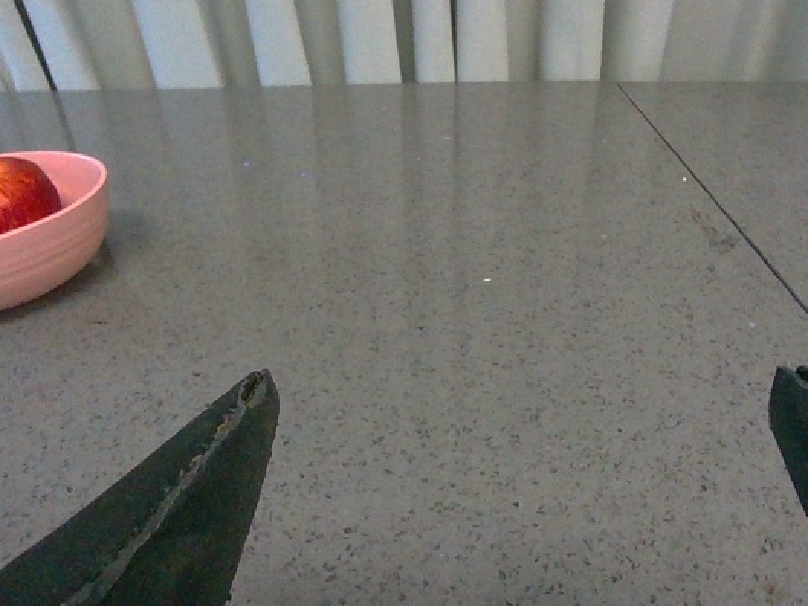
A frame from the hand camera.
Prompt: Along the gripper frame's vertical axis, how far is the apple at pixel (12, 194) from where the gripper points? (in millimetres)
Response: Go 68 mm down.

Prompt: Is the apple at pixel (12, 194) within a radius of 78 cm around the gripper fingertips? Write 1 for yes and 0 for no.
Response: 1

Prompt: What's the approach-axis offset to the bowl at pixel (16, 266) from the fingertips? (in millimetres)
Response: 172 mm more.

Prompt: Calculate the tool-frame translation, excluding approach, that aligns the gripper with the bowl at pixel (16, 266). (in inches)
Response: It's 8.8 in to the left and 3.3 in down.

